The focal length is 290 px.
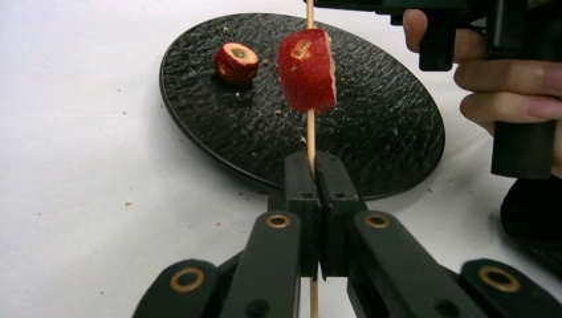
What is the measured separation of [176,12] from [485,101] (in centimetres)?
27.5

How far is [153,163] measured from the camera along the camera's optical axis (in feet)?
0.542

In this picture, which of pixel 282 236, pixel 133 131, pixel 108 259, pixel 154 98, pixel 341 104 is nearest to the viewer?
pixel 282 236

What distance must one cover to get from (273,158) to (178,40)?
0.396ft

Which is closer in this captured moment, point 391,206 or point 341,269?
point 341,269

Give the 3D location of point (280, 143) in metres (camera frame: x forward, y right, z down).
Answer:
(0.181, -0.001, -0.010)

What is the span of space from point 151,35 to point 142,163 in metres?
0.144

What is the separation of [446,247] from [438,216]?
2.1 centimetres

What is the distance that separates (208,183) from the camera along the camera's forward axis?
0.165 meters

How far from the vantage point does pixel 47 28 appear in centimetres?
22.5

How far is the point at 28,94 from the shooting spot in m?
0.179

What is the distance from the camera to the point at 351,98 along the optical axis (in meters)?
0.234

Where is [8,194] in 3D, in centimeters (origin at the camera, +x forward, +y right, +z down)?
(13.8, -13.1, 1.7)

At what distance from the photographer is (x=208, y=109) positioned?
0.182 meters

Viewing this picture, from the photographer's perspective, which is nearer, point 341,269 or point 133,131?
point 341,269

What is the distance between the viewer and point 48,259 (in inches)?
4.86

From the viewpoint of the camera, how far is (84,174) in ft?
0.499
